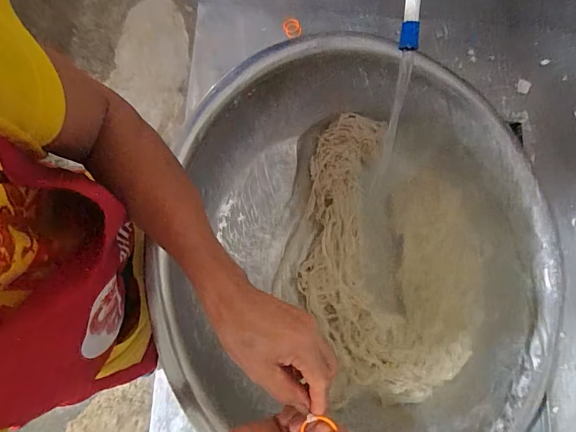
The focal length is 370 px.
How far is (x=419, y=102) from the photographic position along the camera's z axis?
0.735 m

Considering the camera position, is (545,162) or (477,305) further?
(545,162)

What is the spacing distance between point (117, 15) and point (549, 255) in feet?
6.242

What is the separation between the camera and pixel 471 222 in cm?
78.9

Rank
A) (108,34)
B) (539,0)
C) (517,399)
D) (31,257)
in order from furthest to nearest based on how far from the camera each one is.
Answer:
(108,34), (539,0), (517,399), (31,257)

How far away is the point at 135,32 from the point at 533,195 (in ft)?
5.727

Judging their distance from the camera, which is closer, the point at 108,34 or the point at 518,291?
the point at 518,291

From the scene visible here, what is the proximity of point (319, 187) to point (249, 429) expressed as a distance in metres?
0.511

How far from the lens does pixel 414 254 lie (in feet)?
2.602

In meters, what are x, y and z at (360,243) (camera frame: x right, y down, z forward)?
(0.147, 0.057, 0.760)

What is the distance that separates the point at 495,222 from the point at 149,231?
0.692 meters

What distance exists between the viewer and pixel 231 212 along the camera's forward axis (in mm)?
729

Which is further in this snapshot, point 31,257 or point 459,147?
point 459,147

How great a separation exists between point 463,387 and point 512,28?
0.755m

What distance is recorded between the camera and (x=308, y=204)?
785mm

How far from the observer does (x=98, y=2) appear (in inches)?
66.47

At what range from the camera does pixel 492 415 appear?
0.677m

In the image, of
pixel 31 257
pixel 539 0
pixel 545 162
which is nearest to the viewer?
pixel 31 257

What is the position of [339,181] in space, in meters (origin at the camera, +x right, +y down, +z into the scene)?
(0.108, -0.072, 0.788)

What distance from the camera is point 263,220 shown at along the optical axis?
748mm

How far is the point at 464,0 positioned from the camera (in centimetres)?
75.8

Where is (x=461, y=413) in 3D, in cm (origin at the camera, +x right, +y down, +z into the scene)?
(32.7, 37.3, 70.5)

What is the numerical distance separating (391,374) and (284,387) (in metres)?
0.462
